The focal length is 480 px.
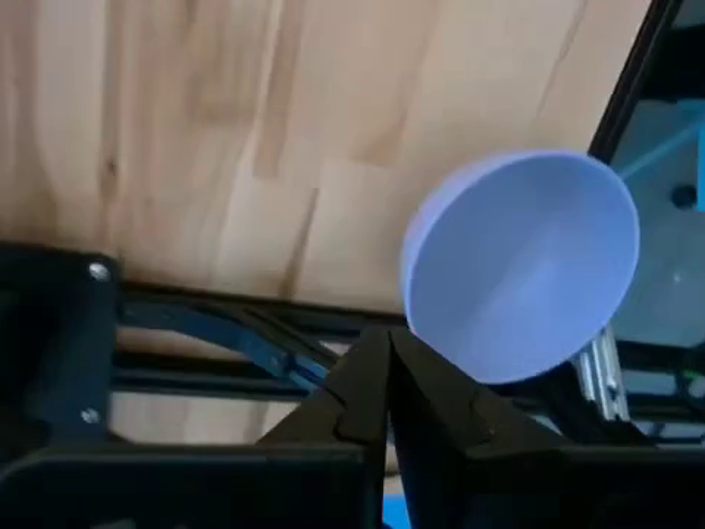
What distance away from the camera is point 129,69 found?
9.99 inches

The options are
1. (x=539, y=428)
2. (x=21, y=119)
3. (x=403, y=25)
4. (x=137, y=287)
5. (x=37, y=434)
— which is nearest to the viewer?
(x=539, y=428)

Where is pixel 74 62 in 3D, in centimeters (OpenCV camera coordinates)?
(-14.5, -10.5, 24.6)

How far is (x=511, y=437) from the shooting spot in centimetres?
6.0

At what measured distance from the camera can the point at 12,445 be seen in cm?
18.2

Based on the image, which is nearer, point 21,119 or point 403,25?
point 21,119

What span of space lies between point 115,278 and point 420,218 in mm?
176

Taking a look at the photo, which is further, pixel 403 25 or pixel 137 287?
pixel 137 287

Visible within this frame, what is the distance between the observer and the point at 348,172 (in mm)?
309

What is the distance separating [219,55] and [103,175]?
0.095 metres

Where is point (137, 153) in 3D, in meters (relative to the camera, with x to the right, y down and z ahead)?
(-0.123, -0.063, 0.271)

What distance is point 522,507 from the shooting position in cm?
4.5

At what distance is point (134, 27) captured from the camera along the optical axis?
0.246m

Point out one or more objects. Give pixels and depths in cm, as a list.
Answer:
- bowl (525, 265): 31.3 cm

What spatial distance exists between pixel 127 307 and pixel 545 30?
0.316m

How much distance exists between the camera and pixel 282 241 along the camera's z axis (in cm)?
31.6

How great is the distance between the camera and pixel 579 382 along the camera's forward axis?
32.1 cm

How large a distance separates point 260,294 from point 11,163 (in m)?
0.161
